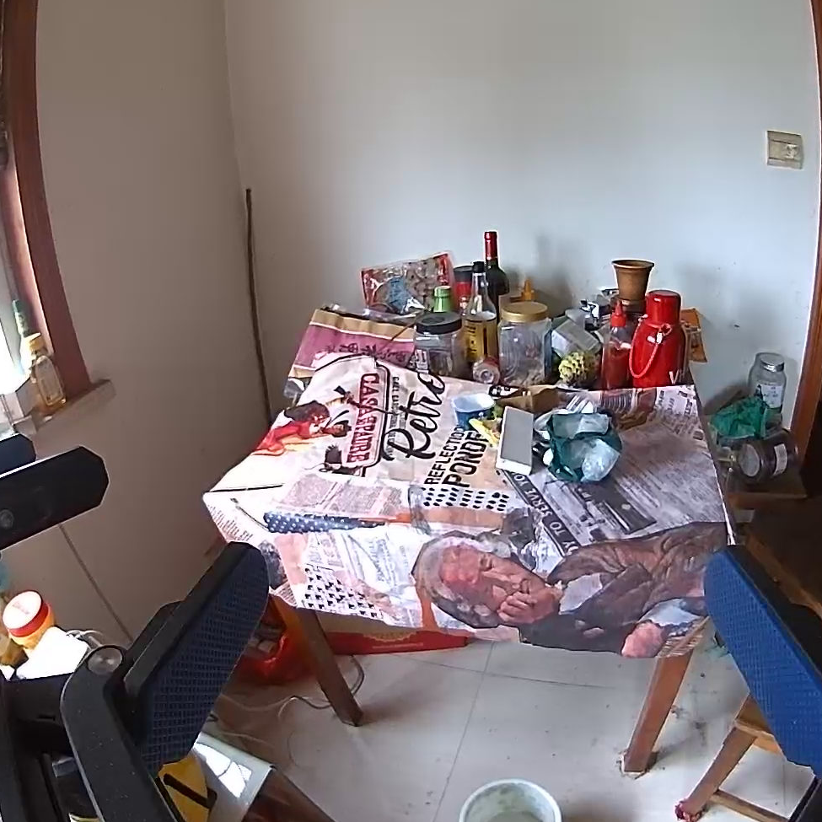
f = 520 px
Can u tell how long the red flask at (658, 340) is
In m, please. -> Somewhere around 0.171 metres.
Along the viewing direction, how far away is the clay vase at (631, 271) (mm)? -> Around 939 millimetres.
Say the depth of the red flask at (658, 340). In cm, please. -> Roughly 86.4 centimetres from the viewpoint.
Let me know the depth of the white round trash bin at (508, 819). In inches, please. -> 31.6 inches or so.
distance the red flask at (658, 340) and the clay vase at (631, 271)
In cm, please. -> They're about 16.1 centimetres apart.
